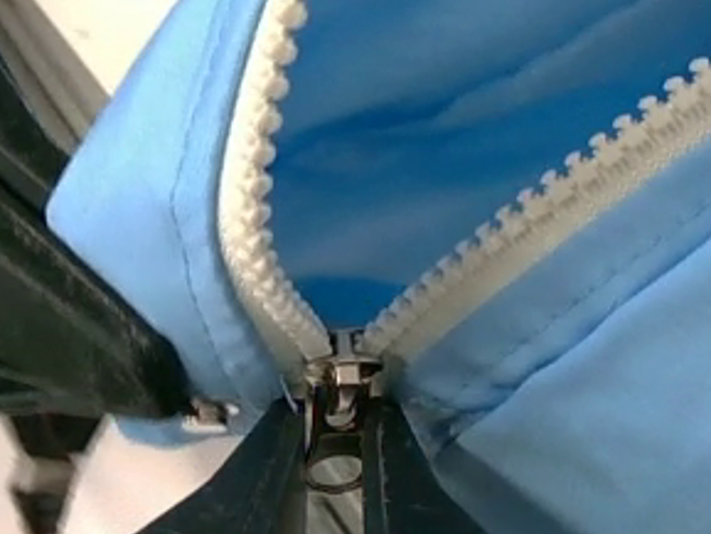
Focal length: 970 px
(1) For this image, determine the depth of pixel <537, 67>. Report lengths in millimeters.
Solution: 171 millimeters
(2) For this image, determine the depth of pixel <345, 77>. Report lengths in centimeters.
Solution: 15.9 centimeters
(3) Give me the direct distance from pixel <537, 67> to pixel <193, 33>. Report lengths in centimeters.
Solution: 6.9 centimeters
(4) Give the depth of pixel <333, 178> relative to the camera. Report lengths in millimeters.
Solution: 166 millimeters
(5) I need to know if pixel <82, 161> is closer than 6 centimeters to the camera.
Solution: no
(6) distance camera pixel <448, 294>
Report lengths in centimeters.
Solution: 14.1 centimeters
